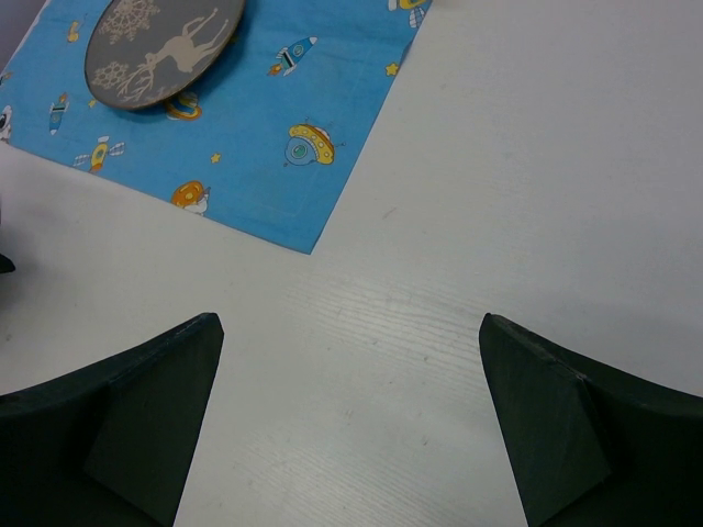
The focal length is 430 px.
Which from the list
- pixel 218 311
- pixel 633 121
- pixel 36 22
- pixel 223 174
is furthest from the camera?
pixel 36 22

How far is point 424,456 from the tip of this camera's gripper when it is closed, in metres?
0.162

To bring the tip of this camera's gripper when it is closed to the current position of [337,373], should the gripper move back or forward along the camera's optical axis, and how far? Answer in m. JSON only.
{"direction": "forward", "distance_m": 0.153}

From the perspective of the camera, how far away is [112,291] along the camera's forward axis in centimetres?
39.5

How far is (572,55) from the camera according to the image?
32.0 cm

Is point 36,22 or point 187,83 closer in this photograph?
point 187,83

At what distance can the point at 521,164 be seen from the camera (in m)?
0.307

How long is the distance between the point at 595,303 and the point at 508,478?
117 millimetres

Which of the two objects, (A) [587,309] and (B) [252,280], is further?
(B) [252,280]

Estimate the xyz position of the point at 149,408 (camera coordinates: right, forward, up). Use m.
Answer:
(-0.045, 0.098, -0.034)

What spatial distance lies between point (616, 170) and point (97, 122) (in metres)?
0.509

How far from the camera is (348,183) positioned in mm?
348

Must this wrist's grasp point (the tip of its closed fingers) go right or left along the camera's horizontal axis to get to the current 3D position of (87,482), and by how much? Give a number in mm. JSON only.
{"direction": "left", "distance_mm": 46}

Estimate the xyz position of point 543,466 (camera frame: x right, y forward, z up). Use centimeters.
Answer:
(4.5, 9.9, -4.7)

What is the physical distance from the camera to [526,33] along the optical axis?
13.33 inches

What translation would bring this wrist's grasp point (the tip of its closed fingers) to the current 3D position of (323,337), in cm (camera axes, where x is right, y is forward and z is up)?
(-1.8, 16.5, -3.4)

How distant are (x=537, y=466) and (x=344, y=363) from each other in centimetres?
20.8

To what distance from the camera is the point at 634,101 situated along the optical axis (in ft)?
0.965

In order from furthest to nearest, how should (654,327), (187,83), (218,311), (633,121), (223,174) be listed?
(187,83) > (223,174) > (218,311) > (633,121) > (654,327)

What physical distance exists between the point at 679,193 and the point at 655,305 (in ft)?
0.245

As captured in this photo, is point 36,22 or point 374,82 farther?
point 36,22

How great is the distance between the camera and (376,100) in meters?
0.365

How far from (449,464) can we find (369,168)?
22.0cm

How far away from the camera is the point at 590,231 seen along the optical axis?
0.277 m

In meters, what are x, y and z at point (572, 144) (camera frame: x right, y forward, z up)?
(0.157, 0.299, 0.082)

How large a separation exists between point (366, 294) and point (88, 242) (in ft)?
0.973

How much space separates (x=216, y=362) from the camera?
0.146m
